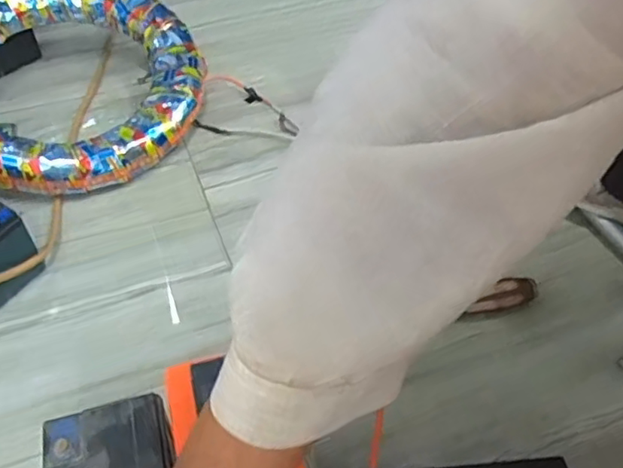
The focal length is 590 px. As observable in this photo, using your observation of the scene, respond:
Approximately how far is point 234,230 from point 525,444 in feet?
1.259

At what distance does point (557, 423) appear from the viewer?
57.3 cm

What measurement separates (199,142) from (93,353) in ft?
1.112

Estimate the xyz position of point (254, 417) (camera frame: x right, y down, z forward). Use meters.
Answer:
(-0.027, 0.084, 0.273)

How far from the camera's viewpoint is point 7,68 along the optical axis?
89.8 centimetres

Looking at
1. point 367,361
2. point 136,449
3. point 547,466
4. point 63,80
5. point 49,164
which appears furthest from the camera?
point 63,80

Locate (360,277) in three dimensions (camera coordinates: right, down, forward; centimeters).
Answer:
(2.0, 1.8, 24.5)

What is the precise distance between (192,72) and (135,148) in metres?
0.155

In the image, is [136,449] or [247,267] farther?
[136,449]

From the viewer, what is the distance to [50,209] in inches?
28.85

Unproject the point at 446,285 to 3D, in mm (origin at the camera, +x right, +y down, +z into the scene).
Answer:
(53, 20, 238)

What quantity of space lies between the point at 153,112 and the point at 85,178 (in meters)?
0.129

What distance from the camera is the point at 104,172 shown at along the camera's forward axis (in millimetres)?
729

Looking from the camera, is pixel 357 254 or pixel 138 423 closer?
pixel 357 254

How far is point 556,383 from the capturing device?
1.958 ft

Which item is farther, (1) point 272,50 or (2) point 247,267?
(1) point 272,50

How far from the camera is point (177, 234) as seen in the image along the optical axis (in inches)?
28.25

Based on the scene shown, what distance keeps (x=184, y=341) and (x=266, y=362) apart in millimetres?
379

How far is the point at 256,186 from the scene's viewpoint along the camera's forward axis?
76.1 cm

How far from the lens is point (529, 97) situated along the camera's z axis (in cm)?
22.6

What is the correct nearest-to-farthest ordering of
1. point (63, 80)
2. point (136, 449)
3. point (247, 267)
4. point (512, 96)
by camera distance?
point (512, 96) → point (247, 267) → point (136, 449) → point (63, 80)

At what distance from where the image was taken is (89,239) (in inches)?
27.92

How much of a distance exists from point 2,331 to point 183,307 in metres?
0.197
